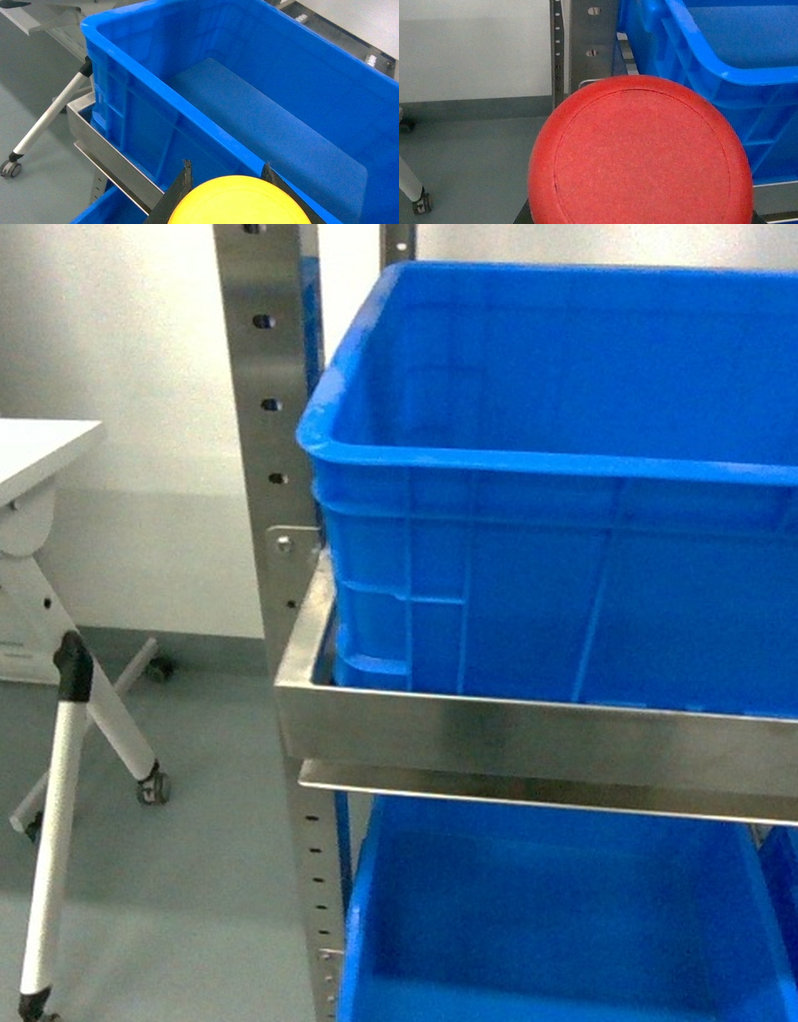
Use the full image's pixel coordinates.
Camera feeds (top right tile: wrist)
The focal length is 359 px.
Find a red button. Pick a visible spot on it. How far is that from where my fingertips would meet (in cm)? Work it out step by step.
Where the fingertips would meet: pixel (621, 154), depth ~ 10.0 cm
Red button: pixel (641, 181), depth ~ 5.7 cm
Forward = object depth - fingertip depth = 5.7 - 10.0 = -4.3 cm
Right of the fingertips ~ -0.1 cm
Down from the fingertips ~ -0.5 cm
Distance = sqrt(forward**2 + right**2 + down**2) = sqrt((-4.3)**2 + (-0.1)**2 + (-0.5)**2) = 4.3 cm
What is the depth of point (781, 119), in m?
0.280
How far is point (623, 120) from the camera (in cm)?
6.2
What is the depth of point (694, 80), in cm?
26.3
